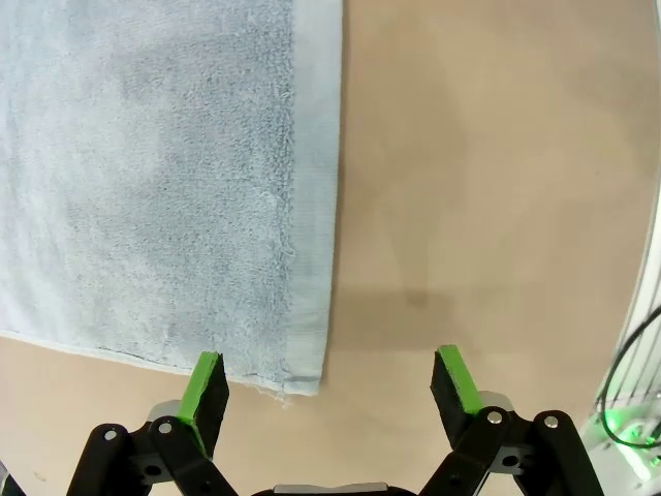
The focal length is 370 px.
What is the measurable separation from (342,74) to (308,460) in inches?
8.03

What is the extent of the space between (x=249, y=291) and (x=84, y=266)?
96 millimetres

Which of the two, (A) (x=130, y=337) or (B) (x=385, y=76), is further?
(A) (x=130, y=337)

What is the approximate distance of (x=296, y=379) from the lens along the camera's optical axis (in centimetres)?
17.9

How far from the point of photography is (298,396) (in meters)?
0.183

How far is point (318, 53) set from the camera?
0.424 ft

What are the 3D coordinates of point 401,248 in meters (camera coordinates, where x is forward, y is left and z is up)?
(0.153, -0.030, 0.002)

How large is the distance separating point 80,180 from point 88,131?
0.082ft

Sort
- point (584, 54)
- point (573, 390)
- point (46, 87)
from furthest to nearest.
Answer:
point (573, 390), point (46, 87), point (584, 54)

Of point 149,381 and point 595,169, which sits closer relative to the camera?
point 595,169

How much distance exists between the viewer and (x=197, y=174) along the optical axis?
0.150m

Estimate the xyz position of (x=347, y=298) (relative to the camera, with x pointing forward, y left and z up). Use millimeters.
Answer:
(162, -8, -19)

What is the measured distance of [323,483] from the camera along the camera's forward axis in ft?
0.681

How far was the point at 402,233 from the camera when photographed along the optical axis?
151 millimetres

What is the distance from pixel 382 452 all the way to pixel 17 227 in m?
0.253

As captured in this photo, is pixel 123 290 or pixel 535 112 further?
pixel 123 290

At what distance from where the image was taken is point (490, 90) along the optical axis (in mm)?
128

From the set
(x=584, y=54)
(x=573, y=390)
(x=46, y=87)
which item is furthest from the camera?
(x=573, y=390)

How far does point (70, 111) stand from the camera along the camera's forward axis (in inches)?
5.62

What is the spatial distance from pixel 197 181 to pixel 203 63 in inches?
1.97

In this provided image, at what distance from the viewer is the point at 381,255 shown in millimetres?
154

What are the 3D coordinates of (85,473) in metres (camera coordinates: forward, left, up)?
(0.069, 0.062, -0.056)

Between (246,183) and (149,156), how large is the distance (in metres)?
0.047
